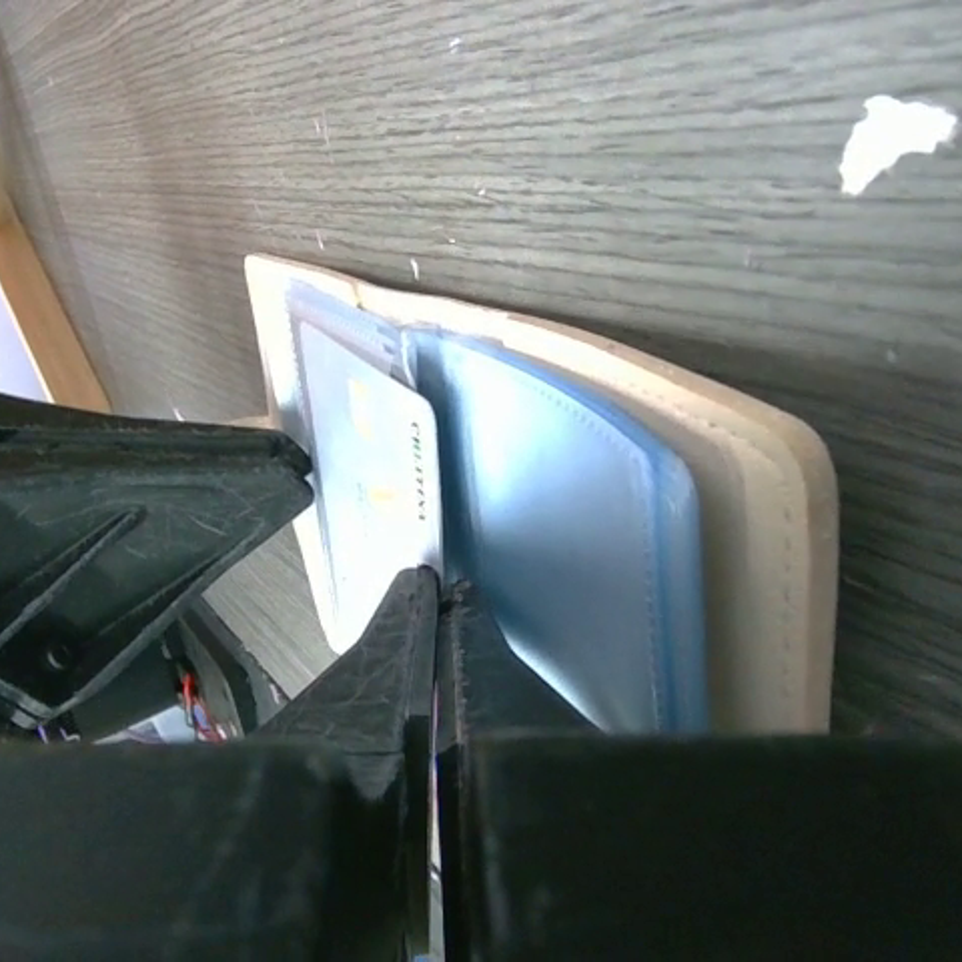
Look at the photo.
Quick sanity check: is the silvery credit card closer than 0.6in to the end effector tips?

No.

